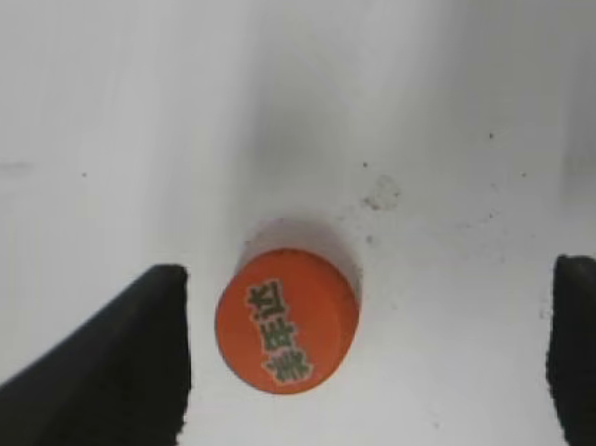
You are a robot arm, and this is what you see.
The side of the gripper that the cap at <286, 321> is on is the left.
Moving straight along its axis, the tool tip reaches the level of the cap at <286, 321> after 2.5 centimeters.
